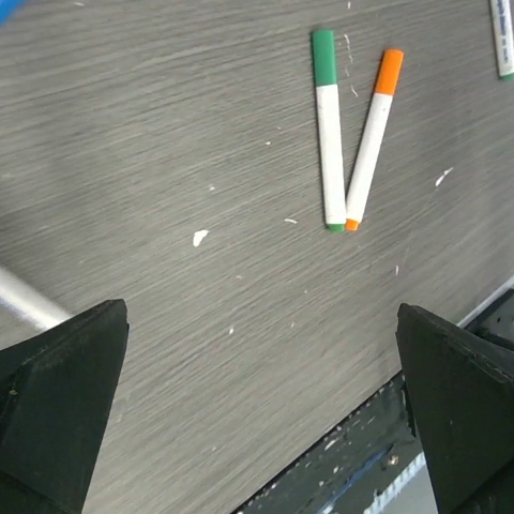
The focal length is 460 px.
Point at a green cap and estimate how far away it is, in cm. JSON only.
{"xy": [323, 36], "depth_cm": 26.6}
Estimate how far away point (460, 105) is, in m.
0.380
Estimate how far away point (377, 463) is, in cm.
40.6
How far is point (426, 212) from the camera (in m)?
0.380
